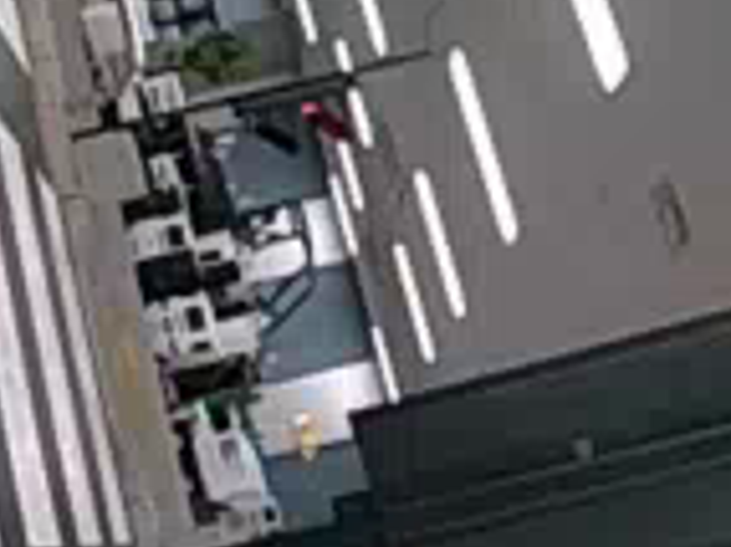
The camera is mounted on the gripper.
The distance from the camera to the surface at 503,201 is 6.86 metres.
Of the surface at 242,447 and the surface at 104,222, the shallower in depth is the surface at 104,222.
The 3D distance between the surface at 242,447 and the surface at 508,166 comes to 4.08 metres.
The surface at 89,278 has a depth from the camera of 7.25 metres.
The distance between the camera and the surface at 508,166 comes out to 6.66 metres.
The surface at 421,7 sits 7.18 metres from the camera.
